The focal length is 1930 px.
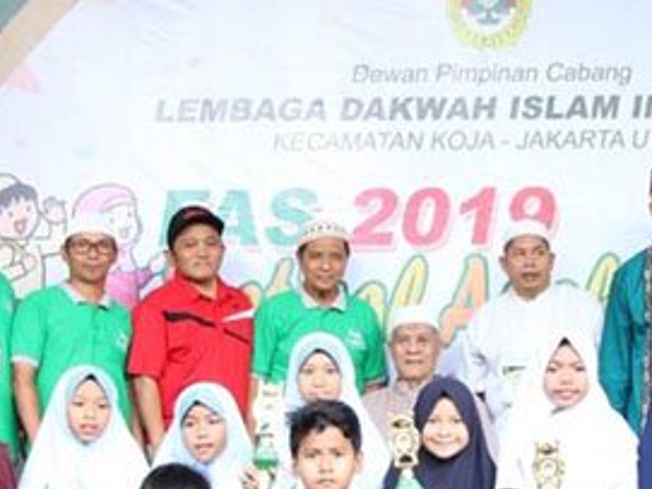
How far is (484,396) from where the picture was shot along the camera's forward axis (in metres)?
7.34

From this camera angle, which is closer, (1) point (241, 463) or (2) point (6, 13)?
(1) point (241, 463)

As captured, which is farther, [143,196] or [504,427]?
[143,196]

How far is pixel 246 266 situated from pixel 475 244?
955 millimetres

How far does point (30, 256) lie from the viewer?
26.6ft

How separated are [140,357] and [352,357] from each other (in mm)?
801

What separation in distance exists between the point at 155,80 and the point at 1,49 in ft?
2.16

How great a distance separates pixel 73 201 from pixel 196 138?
0.57m

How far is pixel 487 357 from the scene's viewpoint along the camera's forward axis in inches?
289

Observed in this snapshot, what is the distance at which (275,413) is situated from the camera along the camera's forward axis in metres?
6.24

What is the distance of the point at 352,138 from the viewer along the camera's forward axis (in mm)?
8092

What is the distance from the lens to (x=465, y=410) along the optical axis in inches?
249

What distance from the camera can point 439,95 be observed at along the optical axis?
8067 millimetres

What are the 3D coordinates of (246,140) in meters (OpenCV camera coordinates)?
(-0.33, -0.43, 8.10)

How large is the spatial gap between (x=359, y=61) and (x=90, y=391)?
2.26 metres

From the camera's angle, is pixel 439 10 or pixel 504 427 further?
pixel 439 10

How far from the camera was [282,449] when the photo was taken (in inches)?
256

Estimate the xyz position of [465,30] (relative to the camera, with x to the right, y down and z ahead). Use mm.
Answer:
(584, -895, 8102)

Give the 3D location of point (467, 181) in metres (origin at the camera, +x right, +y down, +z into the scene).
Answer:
(0.59, -0.26, 8.02)

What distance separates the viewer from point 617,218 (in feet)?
26.1

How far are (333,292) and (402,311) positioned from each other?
0.95ft
